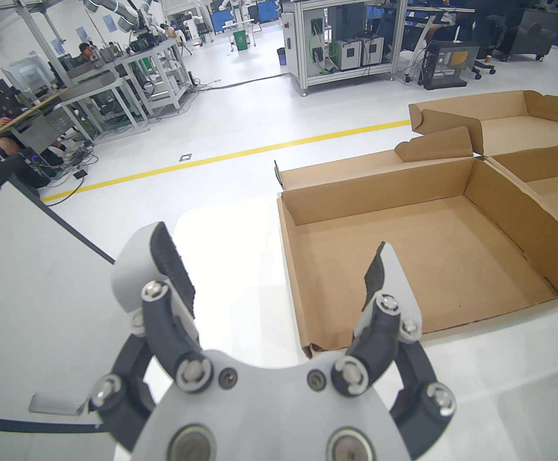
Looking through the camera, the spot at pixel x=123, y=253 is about 0.089 m away.
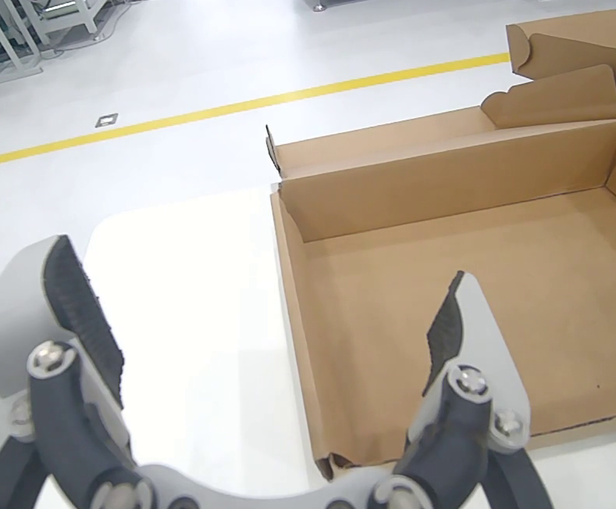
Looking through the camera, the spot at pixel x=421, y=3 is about 2.389 m away.
